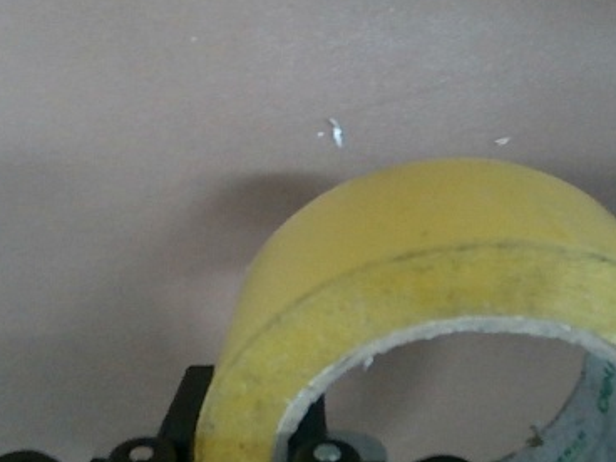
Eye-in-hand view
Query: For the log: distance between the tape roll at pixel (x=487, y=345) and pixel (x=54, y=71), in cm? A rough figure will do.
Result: 18 cm.
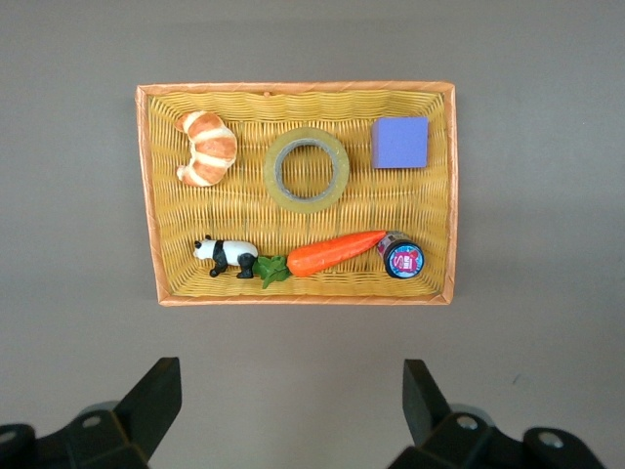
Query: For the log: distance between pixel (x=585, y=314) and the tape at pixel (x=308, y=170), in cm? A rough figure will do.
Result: 47 cm.
